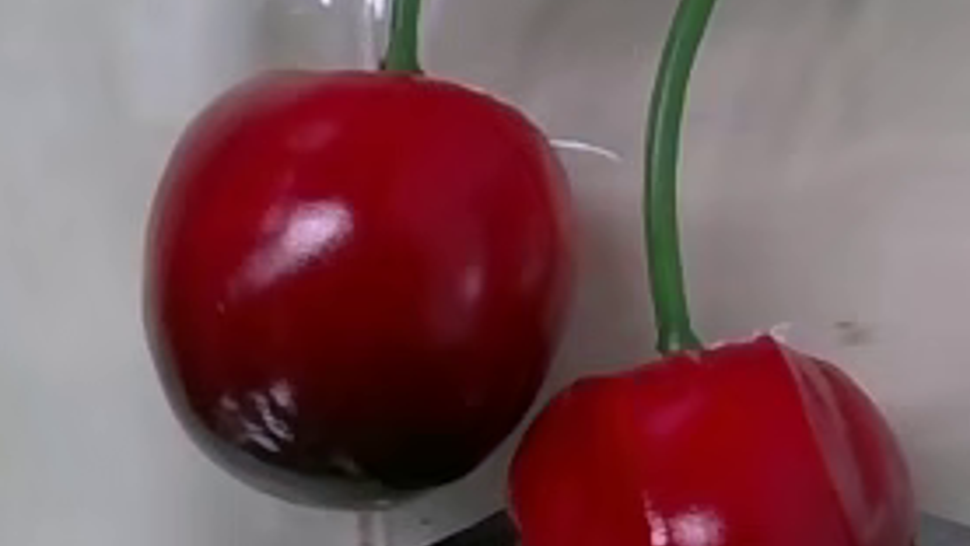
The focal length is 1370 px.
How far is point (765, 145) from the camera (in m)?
0.098
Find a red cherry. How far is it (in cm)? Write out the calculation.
Position in the image: (355, 295)
Edge pixels: (360, 75), (360, 498)
Size in pixels = 498 − 75 = 423 px
Real size ≈ 2.7 cm
Distance from the camera = focal length × real size ÷ size in pixels = 1370 × 2.7 ÷ 423 = 8.7 cm
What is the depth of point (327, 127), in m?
0.085
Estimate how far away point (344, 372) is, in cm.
8.5
